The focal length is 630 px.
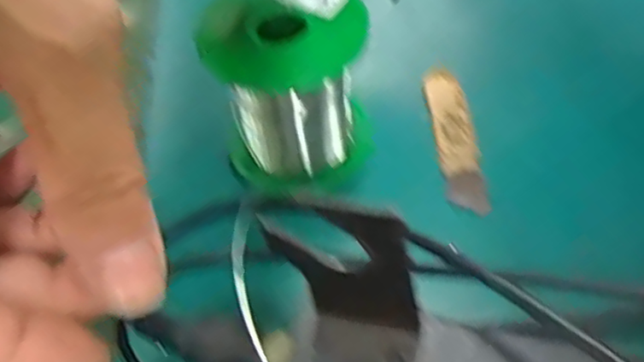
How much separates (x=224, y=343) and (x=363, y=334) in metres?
0.05

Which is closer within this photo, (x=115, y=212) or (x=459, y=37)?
(x=115, y=212)

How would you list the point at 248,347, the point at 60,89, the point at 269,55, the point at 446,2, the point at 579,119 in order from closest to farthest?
1. the point at 60,89
2. the point at 248,347
3. the point at 269,55
4. the point at 579,119
5. the point at 446,2

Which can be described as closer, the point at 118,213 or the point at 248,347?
the point at 118,213

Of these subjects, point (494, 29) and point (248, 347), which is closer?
point (248, 347)

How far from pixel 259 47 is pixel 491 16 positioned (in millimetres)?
219

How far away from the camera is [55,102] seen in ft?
0.41

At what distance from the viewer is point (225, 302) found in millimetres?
195

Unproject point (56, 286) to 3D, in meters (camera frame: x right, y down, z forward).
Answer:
(-0.068, 0.027, 0.160)

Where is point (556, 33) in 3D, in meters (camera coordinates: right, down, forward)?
(0.147, -0.092, 0.394)

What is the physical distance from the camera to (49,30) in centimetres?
12.1

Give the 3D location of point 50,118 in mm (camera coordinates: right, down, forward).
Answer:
(-54, -13, 126)

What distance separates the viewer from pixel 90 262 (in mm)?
133

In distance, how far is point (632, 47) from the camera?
36.5cm

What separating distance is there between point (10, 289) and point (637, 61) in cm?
34.4

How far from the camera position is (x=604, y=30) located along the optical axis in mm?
377

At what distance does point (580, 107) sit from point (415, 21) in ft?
0.39

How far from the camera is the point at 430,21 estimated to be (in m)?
0.42

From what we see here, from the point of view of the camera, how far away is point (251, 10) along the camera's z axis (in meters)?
0.26

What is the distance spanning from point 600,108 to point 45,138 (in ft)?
1.07

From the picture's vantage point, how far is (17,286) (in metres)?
0.15

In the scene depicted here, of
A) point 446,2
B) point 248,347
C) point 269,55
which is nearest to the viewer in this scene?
point 248,347
